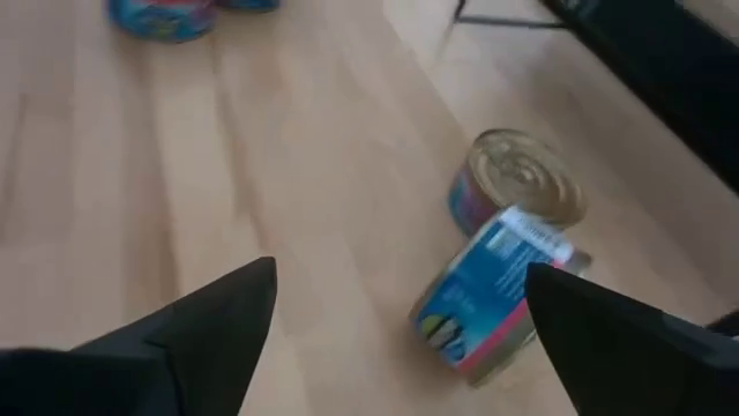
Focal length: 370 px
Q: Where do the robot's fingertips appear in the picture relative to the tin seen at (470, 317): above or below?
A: Above.
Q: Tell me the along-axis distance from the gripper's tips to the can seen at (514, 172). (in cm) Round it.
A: Approximately 15 centimeters.
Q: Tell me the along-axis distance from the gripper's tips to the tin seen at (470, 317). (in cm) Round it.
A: Approximately 4 centimeters.
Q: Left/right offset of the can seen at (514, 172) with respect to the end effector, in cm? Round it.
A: 9 centimeters to the right.
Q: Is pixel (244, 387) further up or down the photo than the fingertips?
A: Down.
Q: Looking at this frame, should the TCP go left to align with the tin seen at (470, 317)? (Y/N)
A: N.
